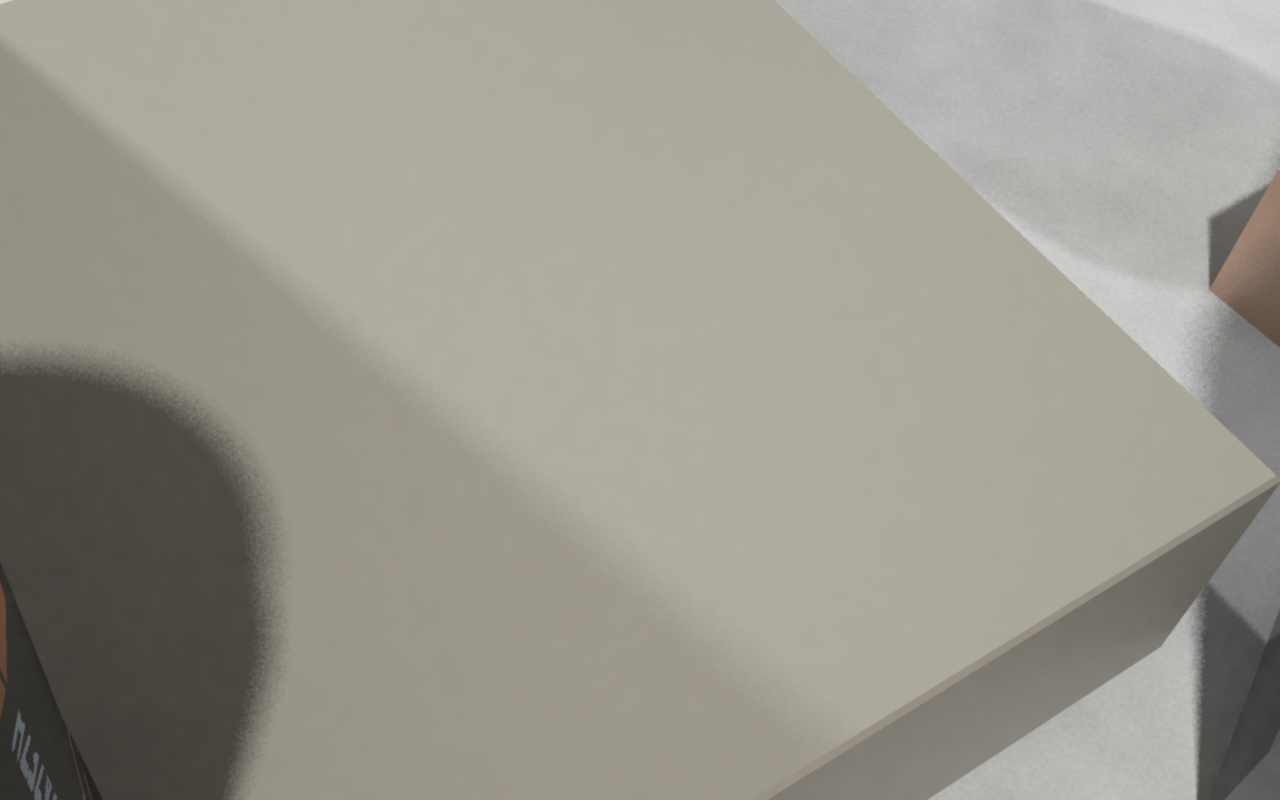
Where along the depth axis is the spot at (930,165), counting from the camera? Approx. 10.0 inches
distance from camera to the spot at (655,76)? Approx. 10.2 inches
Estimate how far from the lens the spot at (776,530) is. Approx. 8.1 inches
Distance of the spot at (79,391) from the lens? Approx. 8.2 inches
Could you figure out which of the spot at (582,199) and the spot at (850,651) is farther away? The spot at (582,199)
